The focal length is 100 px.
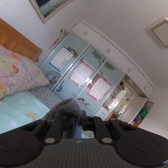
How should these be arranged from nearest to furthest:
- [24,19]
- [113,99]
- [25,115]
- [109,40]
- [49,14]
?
[25,115], [24,19], [49,14], [109,40], [113,99]

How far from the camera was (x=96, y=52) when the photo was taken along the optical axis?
272.4 centimetres

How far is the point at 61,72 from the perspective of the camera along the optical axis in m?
2.65

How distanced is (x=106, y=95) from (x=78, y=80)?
932 millimetres

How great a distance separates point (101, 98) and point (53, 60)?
1741 mm

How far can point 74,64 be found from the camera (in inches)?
105.32

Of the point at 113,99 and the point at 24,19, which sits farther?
the point at 113,99

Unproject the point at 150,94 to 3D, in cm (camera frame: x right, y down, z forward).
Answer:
(238.6, 32.2, 287.8)

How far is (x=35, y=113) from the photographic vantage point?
0.78 metres

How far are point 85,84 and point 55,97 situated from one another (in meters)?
1.26

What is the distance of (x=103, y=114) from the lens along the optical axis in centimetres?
280.1

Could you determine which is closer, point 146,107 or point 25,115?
point 25,115

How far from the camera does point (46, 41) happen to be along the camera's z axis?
76.77 inches

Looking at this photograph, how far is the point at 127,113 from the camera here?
3.21 meters

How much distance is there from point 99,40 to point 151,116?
2.79 meters

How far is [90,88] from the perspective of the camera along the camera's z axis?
2740 mm

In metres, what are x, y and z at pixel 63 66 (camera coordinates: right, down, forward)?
(-0.574, -0.500, 2.648)

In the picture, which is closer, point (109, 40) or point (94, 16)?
point (94, 16)

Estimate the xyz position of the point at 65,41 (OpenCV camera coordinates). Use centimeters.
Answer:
(-52.7, -124.9, 260.7)

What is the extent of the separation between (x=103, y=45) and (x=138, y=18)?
143.6cm

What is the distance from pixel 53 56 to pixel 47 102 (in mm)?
1774

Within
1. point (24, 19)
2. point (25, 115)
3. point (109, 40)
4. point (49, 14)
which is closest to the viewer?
point (25, 115)

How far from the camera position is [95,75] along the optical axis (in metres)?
2.73
